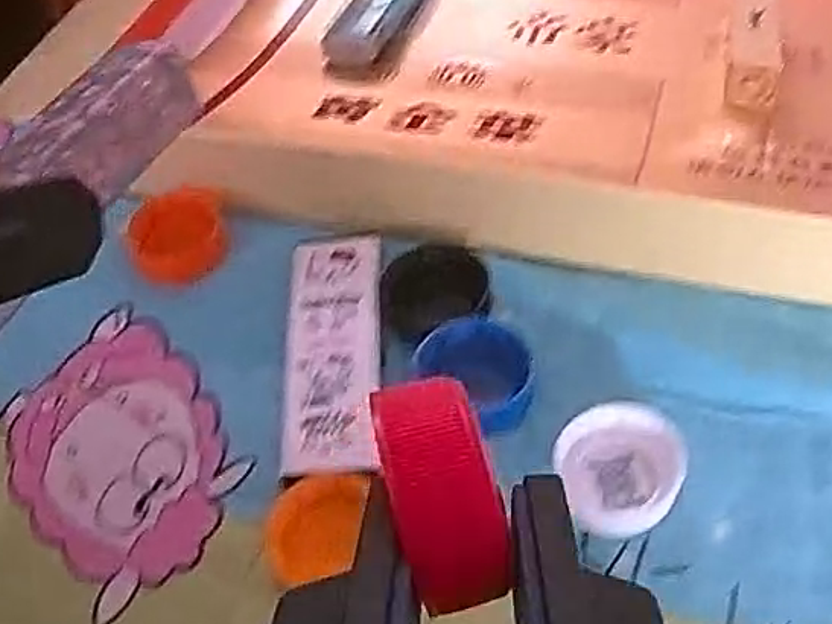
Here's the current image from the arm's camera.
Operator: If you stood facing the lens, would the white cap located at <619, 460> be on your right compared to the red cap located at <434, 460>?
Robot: no
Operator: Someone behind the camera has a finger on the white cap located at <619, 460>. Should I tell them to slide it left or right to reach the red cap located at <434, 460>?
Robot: left
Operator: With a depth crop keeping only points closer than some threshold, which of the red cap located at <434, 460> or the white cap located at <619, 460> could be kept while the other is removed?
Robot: the red cap
